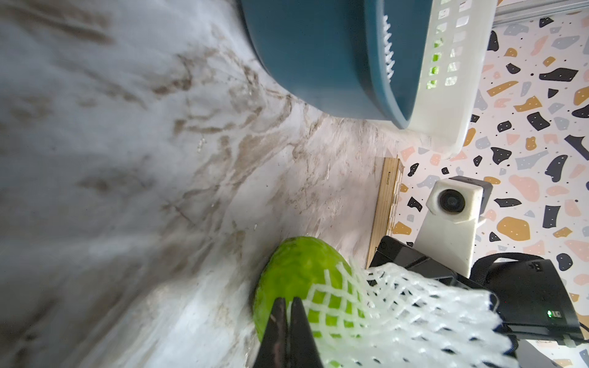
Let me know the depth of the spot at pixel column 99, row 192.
2.5 inches or so.
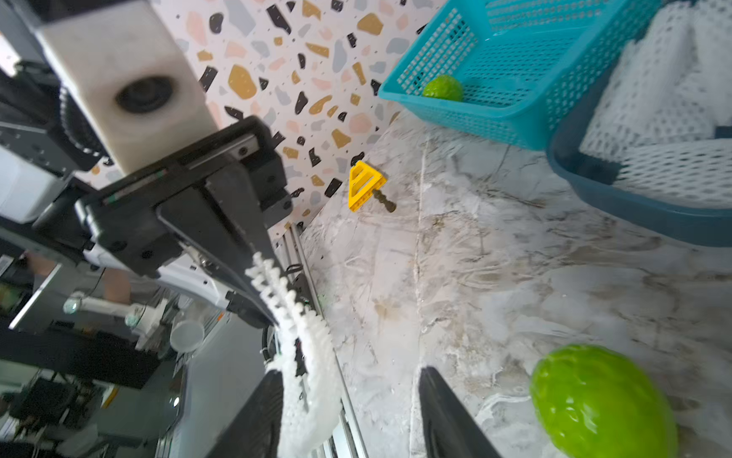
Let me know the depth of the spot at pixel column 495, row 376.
11.3 inches or so.
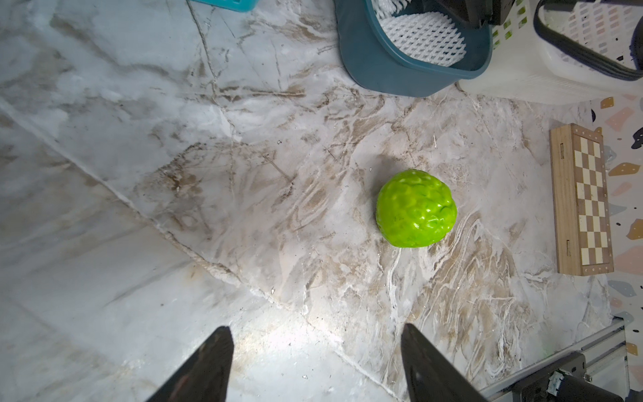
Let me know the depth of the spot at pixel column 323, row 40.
9.1 inches or so.
